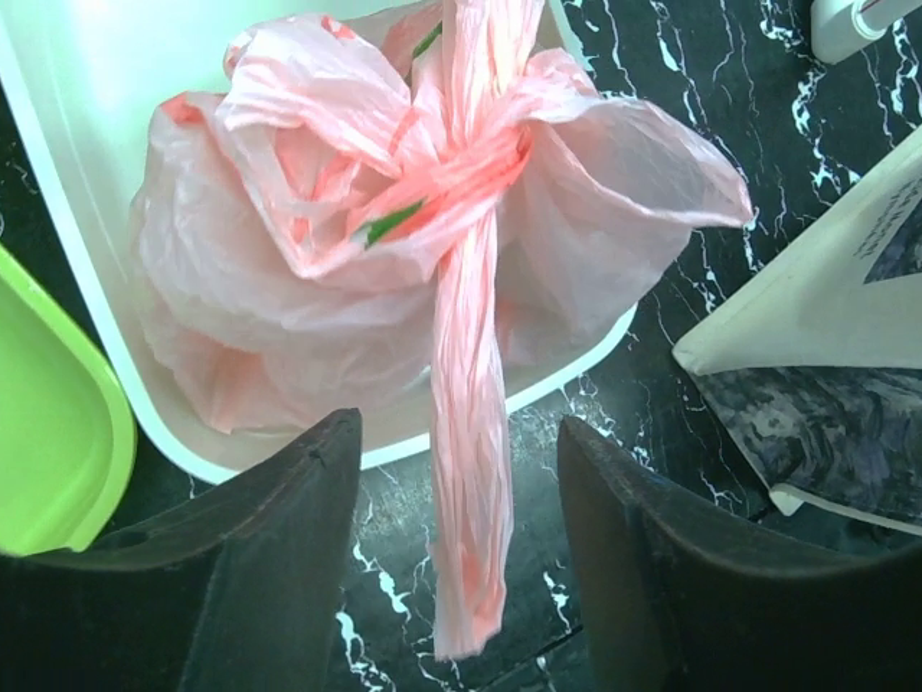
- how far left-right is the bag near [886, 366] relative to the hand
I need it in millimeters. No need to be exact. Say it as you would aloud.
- right by two hundred thirteen millimetres
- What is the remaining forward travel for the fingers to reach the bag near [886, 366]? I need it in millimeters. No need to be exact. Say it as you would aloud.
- one hundred nine millimetres
